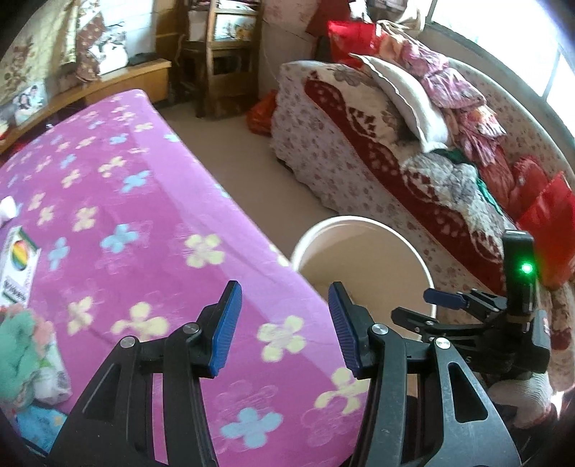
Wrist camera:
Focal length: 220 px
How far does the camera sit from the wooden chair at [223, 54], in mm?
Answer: 948 millimeters
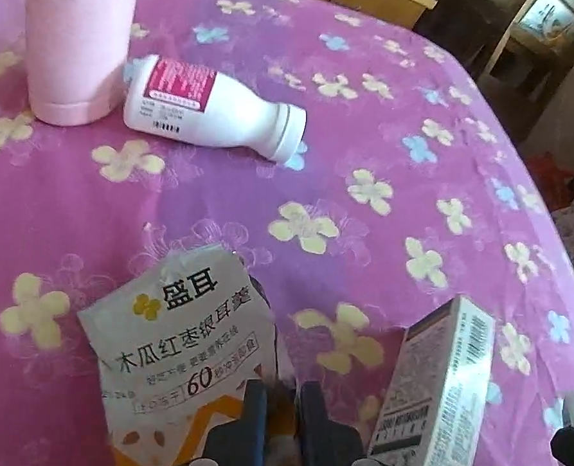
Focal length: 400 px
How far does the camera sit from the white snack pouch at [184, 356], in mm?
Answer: 143 millimeters
